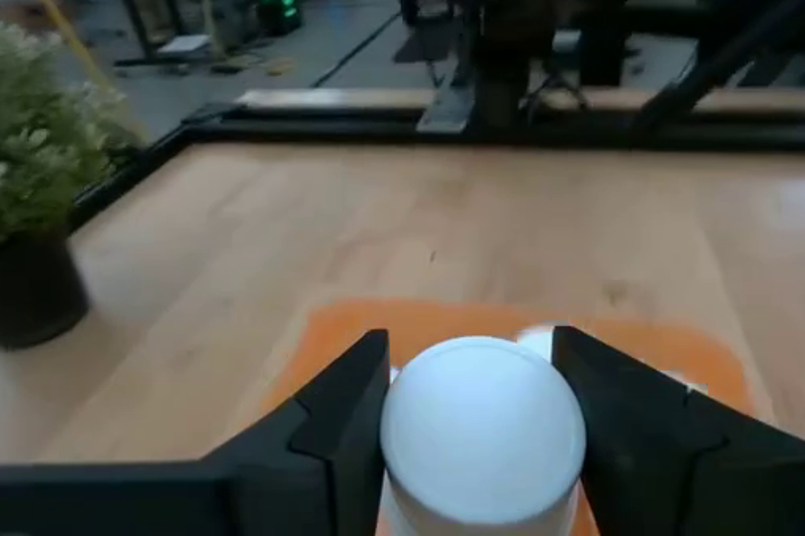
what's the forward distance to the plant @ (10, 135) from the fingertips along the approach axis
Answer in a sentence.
The forward offset of the plant @ (10, 135) from the gripper's fingertips along the approach axis is 16.7 centimeters.
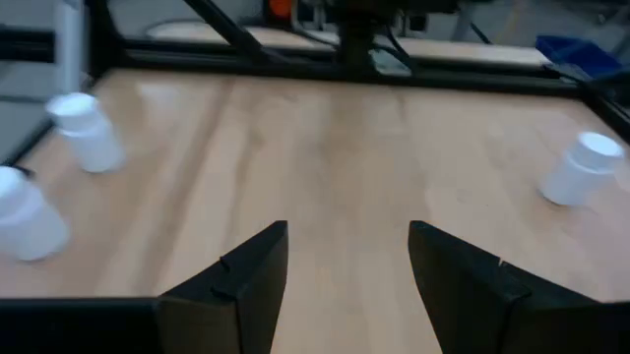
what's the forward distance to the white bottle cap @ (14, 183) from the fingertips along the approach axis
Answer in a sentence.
The forward offset of the white bottle cap @ (14, 183) from the gripper's fingertips along the approach axis is 10.8 centimeters.
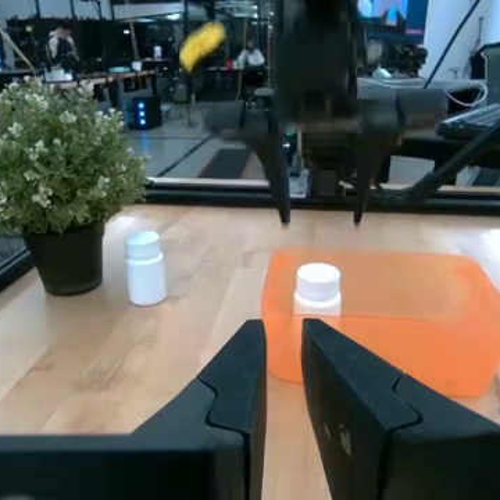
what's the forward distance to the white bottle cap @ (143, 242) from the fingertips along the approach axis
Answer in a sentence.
The forward offset of the white bottle cap @ (143, 242) from the gripper's fingertips along the approach axis is 32.5 centimeters.
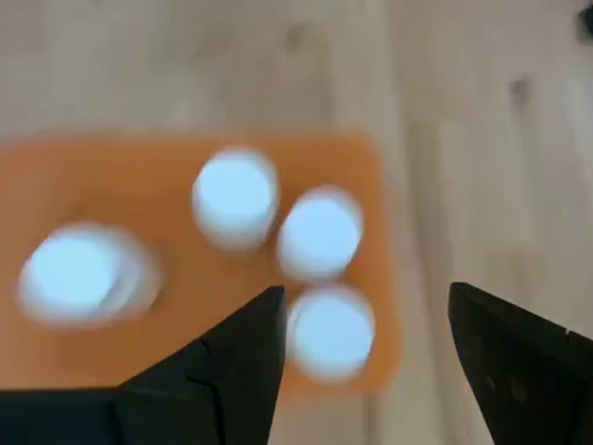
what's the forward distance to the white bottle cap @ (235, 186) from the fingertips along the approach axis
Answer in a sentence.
The forward offset of the white bottle cap @ (235, 186) from the gripper's fingertips along the approach axis is 7.4 centimeters.
